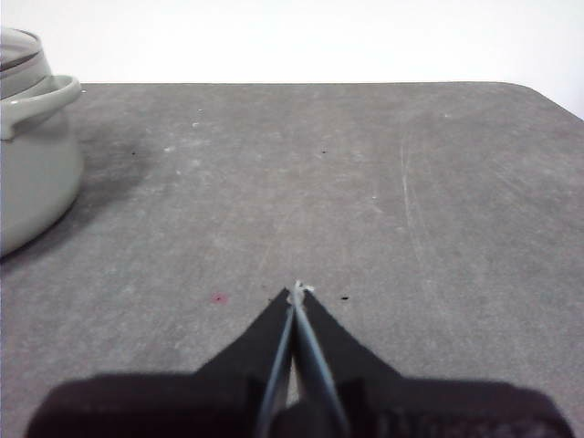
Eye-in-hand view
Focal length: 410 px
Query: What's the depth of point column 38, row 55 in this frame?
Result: About 314mm.
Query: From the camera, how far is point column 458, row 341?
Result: About 258mm.
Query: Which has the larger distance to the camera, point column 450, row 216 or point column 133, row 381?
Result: Point column 450, row 216.
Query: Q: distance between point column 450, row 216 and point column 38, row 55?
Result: About 363mm.
